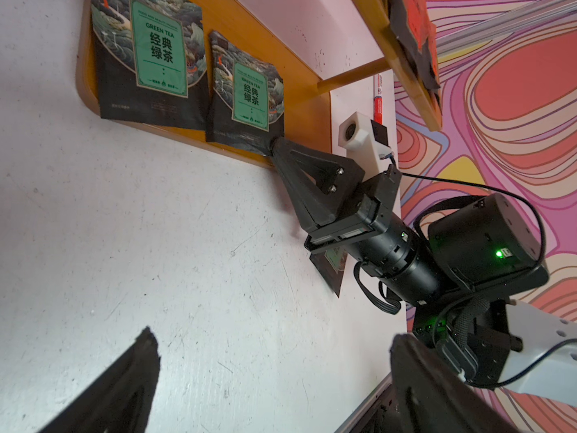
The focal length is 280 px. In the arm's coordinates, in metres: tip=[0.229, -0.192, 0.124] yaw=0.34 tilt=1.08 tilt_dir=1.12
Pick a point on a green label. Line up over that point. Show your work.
Green label: at (159, 51)
Where the gripper would land: (122, 310)
Error right in the picture ≈ 0.000 m
Error up in the picture ≈ 0.152 m
Picture right, in the arm's axes = (cos(yaw), sin(yaw)) = (cos(0.34), sin(0.34)) = (0.943, 0.333)
Picture up, in the arm's axes = (-sin(yaw), cos(yaw)) = (-0.333, 0.943)
Move = error right * picture right + error up * picture up = 0.000 * (0.943, 0.333) + 0.152 * (-0.333, 0.943) = (-0.051, 0.143) m
New position = tip + move = (0.229, -0.192) + (-0.051, 0.143) = (0.178, -0.049) m
Length of the move = sqrt((-0.051)^2 + 0.143^2) = 0.152 m
Lined up before moving (within 0.02 m)? 0.152 >= 0.02, so no
